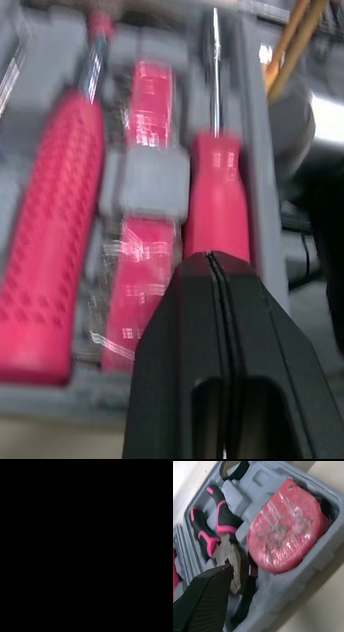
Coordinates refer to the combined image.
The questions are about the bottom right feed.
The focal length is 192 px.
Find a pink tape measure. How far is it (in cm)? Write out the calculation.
Position in the image: (284, 536)
Edges: (257, 564), (313, 496)
Apparent size = √((313 − 257)² + (564 − 496)²) = 88 px
Real size ≈ 5.7 cm
Depth = focal length × real size ÷ apparent size = 192 × 5.7 ÷ 88 = 12.4 cm
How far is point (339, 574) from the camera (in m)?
0.115
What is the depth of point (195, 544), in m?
0.206
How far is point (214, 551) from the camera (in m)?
0.177
